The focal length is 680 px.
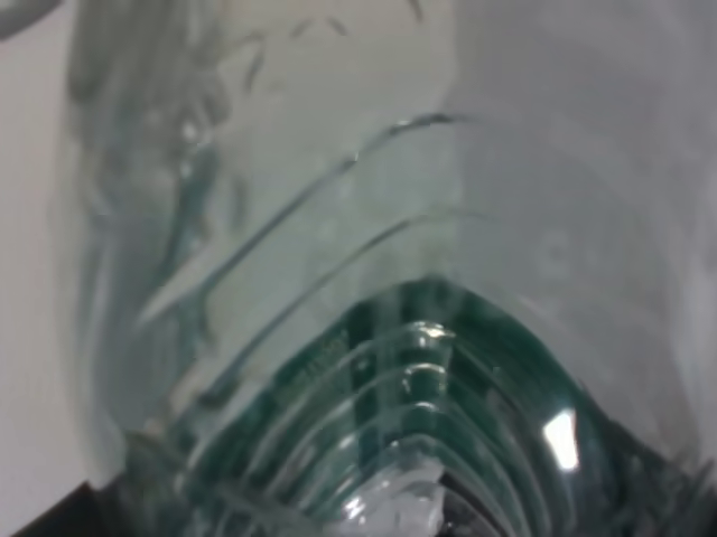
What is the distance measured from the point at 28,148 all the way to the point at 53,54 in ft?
0.090

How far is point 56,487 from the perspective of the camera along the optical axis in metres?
0.083

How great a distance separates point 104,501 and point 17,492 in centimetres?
1.5

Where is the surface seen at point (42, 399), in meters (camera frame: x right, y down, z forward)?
(-0.110, 0.045, 0.237)

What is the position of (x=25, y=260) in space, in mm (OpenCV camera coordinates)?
(-102, -3, 209)

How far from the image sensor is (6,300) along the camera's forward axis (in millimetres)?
210

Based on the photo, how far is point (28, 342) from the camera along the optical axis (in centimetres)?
22.3

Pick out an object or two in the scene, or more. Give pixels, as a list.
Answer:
- bottle [337, 281]

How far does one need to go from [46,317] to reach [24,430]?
0.145 feet

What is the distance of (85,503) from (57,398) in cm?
16.8

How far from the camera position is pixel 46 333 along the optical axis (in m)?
0.227

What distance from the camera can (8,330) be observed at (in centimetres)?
21.5

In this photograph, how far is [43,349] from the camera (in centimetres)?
22.8

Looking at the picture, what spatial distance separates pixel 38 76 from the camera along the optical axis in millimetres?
189

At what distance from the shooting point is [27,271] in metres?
0.211
